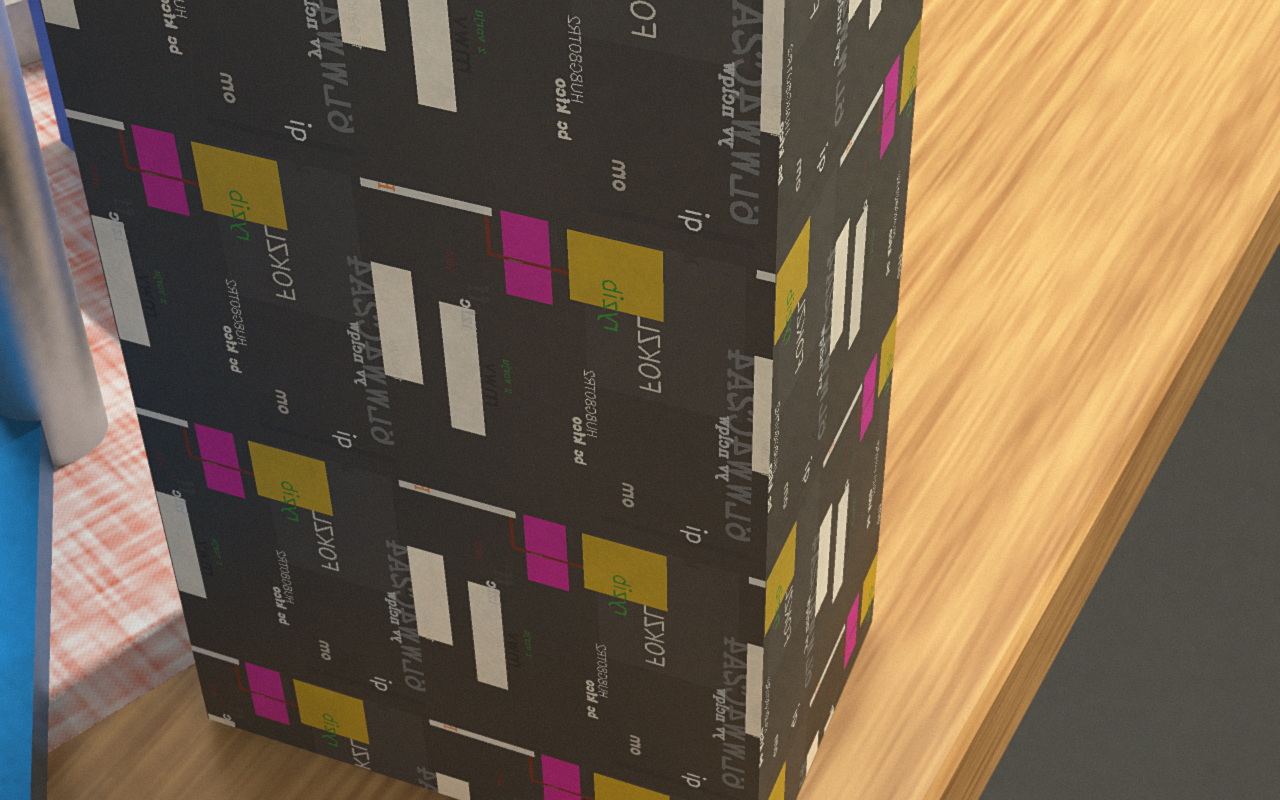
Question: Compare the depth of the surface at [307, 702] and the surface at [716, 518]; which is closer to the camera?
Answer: The surface at [716, 518].

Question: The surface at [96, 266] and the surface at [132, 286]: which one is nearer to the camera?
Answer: The surface at [132, 286].

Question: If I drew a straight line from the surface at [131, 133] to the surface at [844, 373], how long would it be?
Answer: 4.0 inches.

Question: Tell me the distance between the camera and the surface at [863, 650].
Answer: 14.6 inches.

